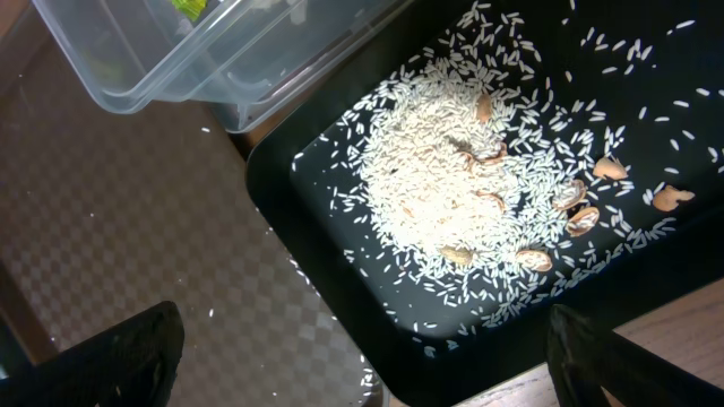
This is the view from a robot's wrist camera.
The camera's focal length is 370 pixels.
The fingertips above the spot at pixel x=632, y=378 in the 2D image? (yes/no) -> Yes.
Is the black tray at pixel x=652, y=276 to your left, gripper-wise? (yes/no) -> No.
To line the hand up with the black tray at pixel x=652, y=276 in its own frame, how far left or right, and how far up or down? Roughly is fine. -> 15 cm to the right, 4 cm down.
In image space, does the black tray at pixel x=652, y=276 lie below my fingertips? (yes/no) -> No.
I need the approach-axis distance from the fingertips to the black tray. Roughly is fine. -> Approximately 8 cm.
